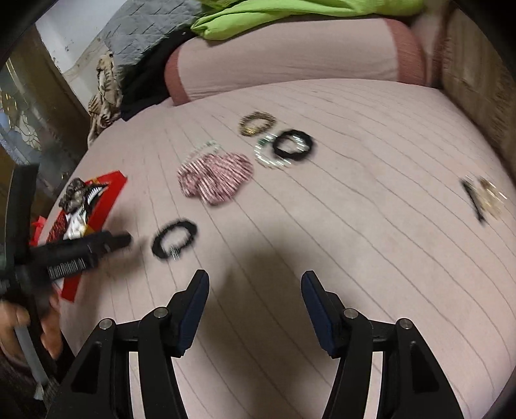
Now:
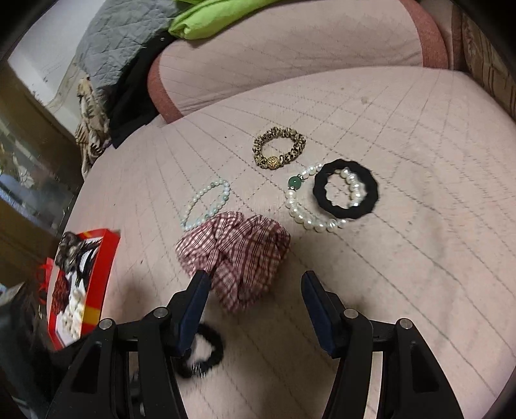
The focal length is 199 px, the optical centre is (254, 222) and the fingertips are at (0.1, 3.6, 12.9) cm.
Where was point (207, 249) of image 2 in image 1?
[200, 169]
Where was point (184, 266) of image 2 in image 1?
[180, 181]
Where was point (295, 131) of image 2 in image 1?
[271, 115]
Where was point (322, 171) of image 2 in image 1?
[279, 135]
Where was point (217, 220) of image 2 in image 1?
[209, 156]
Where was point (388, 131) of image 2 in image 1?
[337, 118]
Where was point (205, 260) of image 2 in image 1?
[197, 175]
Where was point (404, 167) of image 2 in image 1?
[341, 138]
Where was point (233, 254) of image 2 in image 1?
[215, 169]
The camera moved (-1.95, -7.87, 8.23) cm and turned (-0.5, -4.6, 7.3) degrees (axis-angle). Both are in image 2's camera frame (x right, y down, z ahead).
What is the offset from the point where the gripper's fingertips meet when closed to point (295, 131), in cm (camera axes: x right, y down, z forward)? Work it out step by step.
Same point in image 1: (271, 115)
Lens distortion: too large to triangulate
Depth by eye ≈ 20.0 cm
Right of the camera ≈ 4.5 cm
Down from the camera ≈ -10.0 cm
From the fingertips = (right, down, depth) - fingertips = (4.5, -10.0, 20.0) - (0.1, 3.6, 12.9) = (4.4, -13.6, 7.1) cm
Between the fingers? no
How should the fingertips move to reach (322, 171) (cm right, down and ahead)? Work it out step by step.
Same point in image 1: (279, 135)
Lens distortion: too large to triangulate
Depth by eye ≈ 15.5 cm
Right of the camera ≈ 5.6 cm
Down from the camera ≈ -4.2 cm
From the fingertips = (right, down, depth) - fingertips = (5.6, -4.2, 15.5) - (0.1, 3.6, 12.9) = (5.5, -7.8, 2.6) cm
Between the fingers? no
